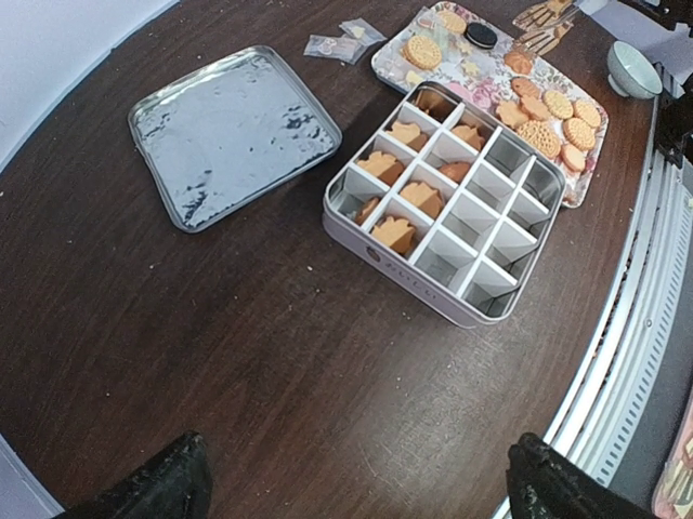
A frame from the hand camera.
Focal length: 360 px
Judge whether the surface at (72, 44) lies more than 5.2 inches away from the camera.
yes

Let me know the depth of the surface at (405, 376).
about 12.3 inches

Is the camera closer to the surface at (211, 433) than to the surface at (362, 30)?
yes

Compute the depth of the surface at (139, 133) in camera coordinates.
about 13.1 inches

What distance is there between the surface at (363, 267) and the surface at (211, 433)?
about 8.0 inches

